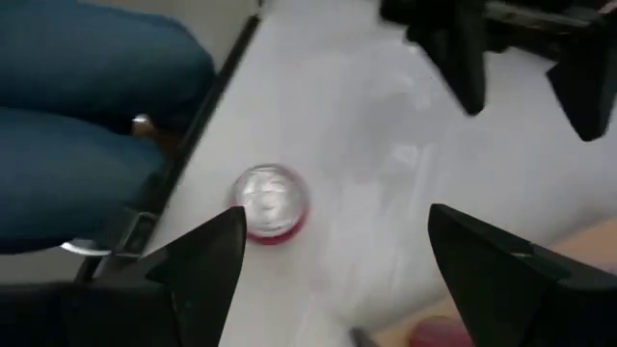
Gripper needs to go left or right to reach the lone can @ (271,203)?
Left

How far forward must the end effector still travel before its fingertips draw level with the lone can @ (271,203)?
119 millimeters

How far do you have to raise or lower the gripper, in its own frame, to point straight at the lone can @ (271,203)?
49 millimeters down

